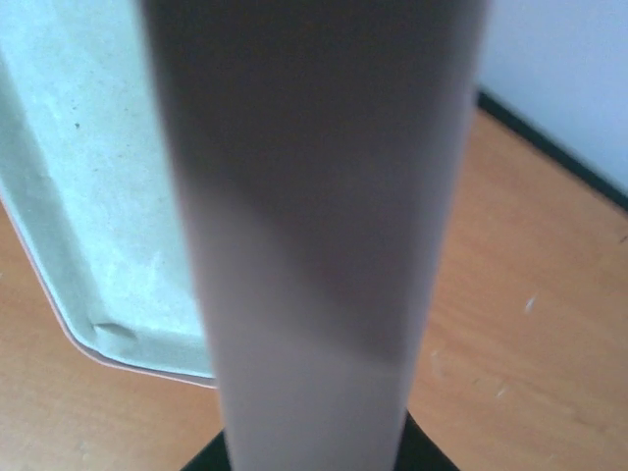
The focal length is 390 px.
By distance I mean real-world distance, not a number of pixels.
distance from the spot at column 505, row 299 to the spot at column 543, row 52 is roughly 20 centimetres
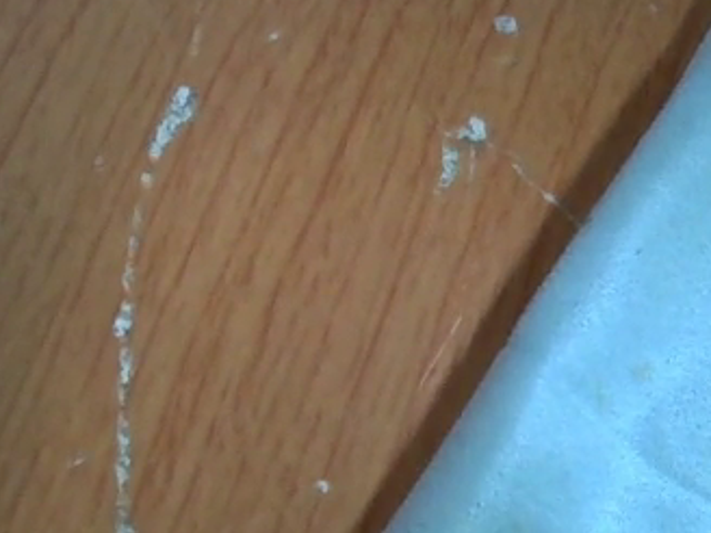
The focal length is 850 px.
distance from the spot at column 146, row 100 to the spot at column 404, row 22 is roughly 4 centimetres
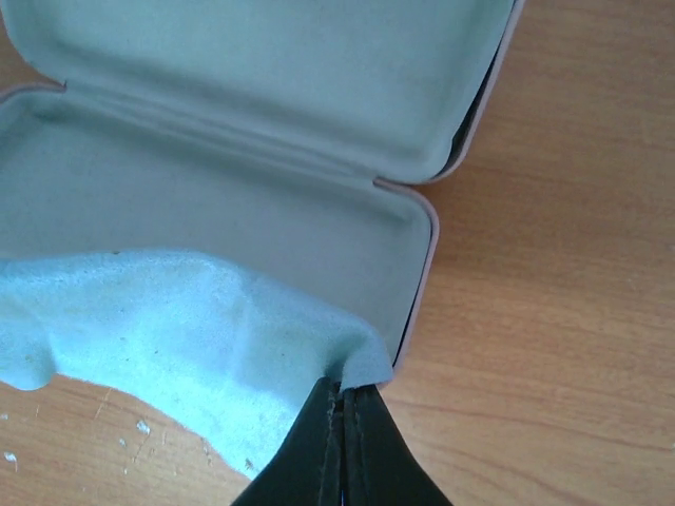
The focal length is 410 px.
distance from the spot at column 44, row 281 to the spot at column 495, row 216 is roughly 14 centimetres
